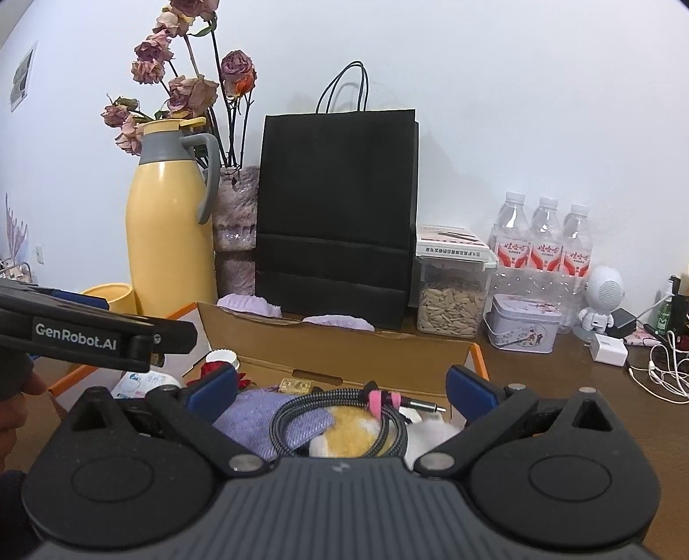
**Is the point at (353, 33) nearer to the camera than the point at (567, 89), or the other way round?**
It looks like the point at (567, 89) is nearer.

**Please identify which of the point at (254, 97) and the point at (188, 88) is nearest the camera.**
The point at (188, 88) is nearer the lens.

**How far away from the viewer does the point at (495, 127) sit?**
Somewhere near 470 mm.

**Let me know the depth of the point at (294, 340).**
I'd estimate 353 mm.

